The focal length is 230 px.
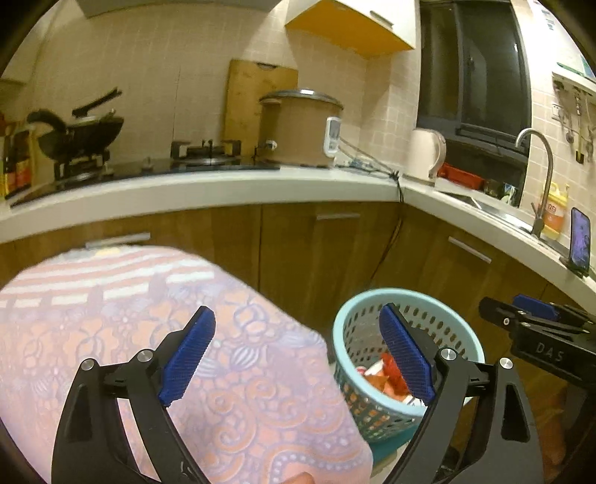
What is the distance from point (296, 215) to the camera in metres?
0.509

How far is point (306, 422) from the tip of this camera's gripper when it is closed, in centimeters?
10.9

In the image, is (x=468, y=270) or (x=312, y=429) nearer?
(x=312, y=429)

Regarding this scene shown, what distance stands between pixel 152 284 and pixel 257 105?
0.844m

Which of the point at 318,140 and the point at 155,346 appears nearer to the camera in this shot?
the point at 155,346

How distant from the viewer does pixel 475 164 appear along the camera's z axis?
33.78 inches

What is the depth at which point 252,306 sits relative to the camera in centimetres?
26.7

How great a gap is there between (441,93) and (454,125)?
0.286 metres

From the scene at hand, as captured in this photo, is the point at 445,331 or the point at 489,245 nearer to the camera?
the point at 445,331

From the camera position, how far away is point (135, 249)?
31.6 cm

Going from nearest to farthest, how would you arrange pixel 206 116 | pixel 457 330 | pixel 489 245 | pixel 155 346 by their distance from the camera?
pixel 155 346 < pixel 457 330 < pixel 489 245 < pixel 206 116

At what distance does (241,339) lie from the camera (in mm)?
219

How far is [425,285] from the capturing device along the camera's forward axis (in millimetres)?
619

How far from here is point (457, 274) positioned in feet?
1.694

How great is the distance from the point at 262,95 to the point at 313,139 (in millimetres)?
430

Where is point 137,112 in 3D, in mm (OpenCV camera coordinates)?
(-632, -527, 615)

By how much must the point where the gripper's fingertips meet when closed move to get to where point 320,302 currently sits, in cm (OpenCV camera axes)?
(7.1, 13.8, 56.2)

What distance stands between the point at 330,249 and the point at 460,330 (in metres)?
0.386

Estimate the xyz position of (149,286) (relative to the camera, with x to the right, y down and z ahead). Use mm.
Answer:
(-197, 53, 255)

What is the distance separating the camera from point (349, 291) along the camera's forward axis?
74.1 cm

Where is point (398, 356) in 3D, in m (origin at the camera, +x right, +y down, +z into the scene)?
(0.045, 0.049, 0.087)

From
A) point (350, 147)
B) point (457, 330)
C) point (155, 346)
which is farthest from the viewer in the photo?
point (350, 147)

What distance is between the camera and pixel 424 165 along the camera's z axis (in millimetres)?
804

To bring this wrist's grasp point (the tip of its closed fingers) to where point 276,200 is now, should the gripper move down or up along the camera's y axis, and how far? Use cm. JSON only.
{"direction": "up", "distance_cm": 12.9}

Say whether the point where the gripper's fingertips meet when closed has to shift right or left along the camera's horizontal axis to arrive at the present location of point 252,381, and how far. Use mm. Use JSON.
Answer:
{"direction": "left", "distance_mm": 40}

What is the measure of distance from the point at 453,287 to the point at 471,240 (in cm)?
14.4

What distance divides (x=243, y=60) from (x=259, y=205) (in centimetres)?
76.1
